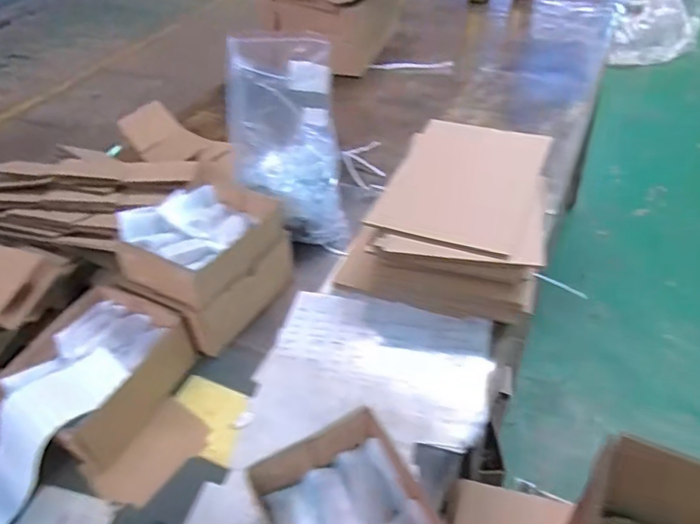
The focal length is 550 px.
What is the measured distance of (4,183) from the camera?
31.09 inches

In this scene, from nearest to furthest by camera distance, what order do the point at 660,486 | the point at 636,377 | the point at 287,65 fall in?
the point at 660,486 < the point at 287,65 < the point at 636,377

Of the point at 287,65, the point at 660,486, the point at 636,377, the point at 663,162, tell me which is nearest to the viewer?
the point at 660,486

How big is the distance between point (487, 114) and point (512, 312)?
22.36 inches

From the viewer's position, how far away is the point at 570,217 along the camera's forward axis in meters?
2.080

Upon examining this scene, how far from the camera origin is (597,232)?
2008 millimetres

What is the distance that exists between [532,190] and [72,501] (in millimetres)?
716

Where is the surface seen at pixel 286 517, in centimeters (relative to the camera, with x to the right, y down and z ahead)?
(-6.4, 26.0, 55.6)

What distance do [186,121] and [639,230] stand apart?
5.227 feet

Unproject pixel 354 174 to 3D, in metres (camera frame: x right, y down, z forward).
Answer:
(0.008, -0.166, 1.041)

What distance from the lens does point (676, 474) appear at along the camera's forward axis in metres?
0.610

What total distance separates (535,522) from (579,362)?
3.253 feet

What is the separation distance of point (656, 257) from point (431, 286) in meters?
1.419

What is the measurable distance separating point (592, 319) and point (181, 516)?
1528 millimetres

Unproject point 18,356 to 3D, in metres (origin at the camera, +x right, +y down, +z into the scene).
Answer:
(-0.411, 0.118, 0.677)

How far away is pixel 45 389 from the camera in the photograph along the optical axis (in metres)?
0.622

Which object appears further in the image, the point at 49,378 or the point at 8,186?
the point at 8,186

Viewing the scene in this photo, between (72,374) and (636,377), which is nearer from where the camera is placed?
(72,374)

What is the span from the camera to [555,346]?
1714mm

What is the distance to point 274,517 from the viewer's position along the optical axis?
55.6cm

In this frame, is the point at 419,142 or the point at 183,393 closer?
the point at 183,393

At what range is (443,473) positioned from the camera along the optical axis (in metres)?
0.612

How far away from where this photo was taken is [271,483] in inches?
21.99
